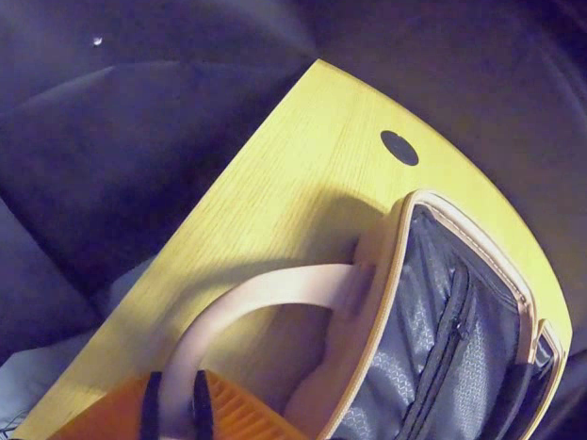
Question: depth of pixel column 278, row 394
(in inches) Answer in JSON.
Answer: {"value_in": 6.2}

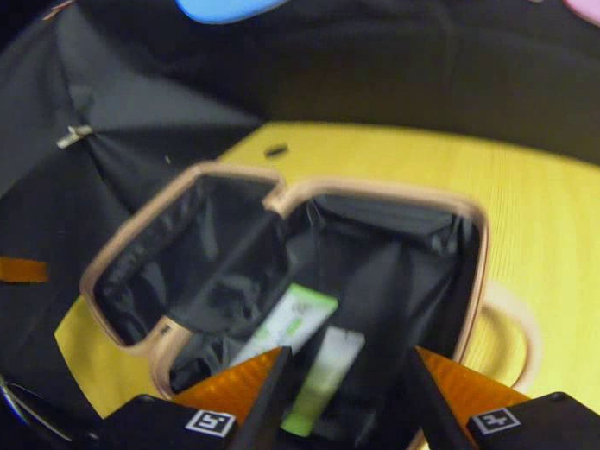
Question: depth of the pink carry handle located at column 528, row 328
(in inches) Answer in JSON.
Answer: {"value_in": 5.7}

